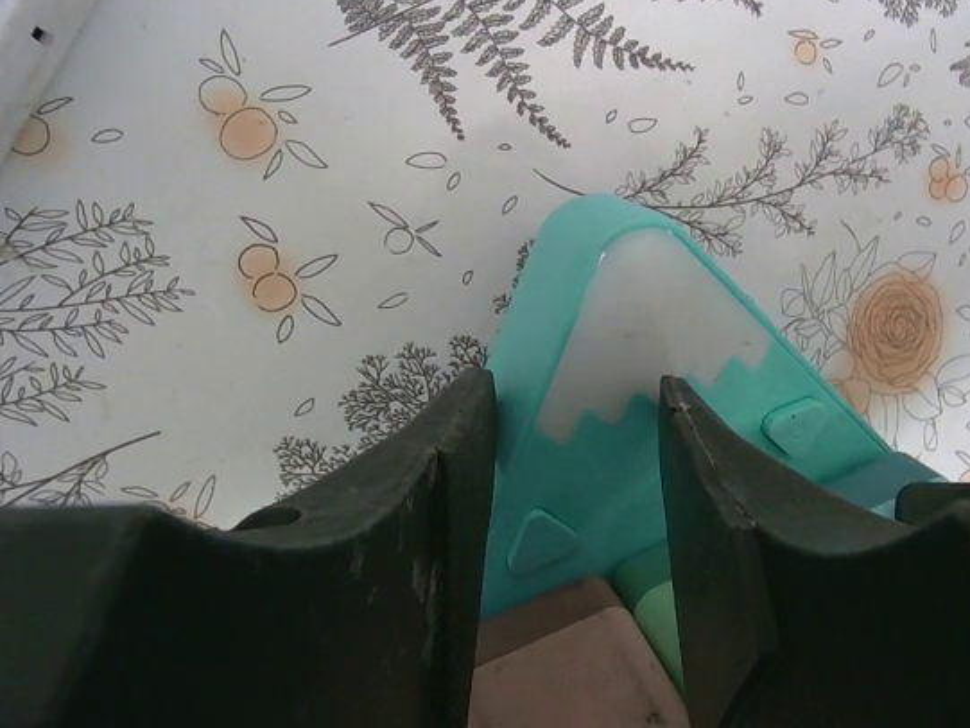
How far does the camera sit from the pink plug at pixel (x=576, y=657)?
5.2 inches

